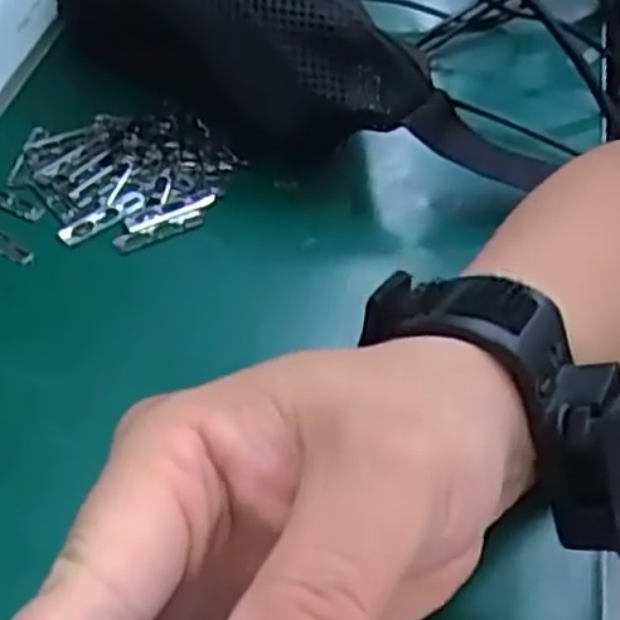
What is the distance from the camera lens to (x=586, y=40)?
19.25 inches

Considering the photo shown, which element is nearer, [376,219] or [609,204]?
[609,204]

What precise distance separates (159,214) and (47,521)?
0.509ft

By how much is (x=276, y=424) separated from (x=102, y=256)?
22.7 cm

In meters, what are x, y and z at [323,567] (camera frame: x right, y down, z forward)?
(0.002, 0.040, 0.128)

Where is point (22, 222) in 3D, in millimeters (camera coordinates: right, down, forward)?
(-130, -39, 367)

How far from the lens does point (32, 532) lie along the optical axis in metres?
0.269

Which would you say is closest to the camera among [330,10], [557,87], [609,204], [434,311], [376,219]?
[434,311]

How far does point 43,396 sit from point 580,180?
20.8cm

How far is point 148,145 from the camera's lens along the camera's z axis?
1.332ft

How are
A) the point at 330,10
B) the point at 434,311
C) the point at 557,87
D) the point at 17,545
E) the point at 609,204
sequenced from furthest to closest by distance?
the point at 557,87 → the point at 330,10 → the point at 609,204 → the point at 17,545 → the point at 434,311

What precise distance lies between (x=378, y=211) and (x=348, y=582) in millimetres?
291

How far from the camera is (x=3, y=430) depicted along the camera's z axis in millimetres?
294

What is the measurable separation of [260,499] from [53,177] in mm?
276

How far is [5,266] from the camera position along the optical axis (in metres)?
0.349

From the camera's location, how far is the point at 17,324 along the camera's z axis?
32.6cm

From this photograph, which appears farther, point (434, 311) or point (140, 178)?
point (140, 178)

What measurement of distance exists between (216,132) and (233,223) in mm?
56

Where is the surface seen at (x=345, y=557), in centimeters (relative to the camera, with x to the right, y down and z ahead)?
(0.5, 3.9, 12.9)

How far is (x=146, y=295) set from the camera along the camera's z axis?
1.152ft

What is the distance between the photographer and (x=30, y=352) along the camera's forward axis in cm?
32.0

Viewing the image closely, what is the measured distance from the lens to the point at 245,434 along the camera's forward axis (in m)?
0.155

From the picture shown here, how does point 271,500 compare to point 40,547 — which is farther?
point 40,547
